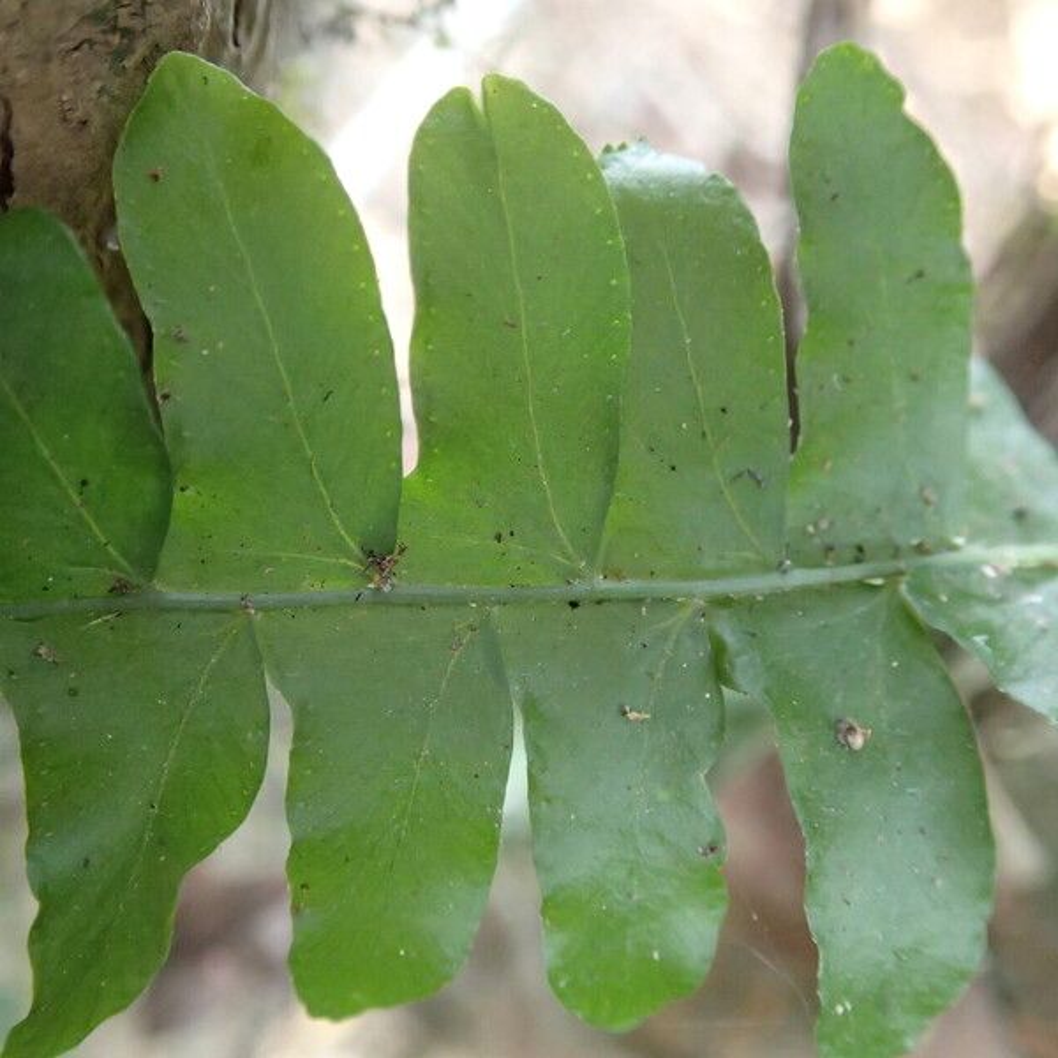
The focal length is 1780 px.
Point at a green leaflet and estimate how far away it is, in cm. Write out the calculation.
Location: (258, 339)
Edges: (194, 59), (305, 582)
Size in the image = √((305 − 194)² + (582 − 59)²) = 535 px
Real size ≈ 4.9 cm
Distance from the camera = focal length × real size ÷ size in the image = 1780 × 4.9 ÷ 535 = 16.3 cm
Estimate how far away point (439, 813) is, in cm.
17.2
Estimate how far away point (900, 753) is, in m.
0.186
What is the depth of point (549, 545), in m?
0.179
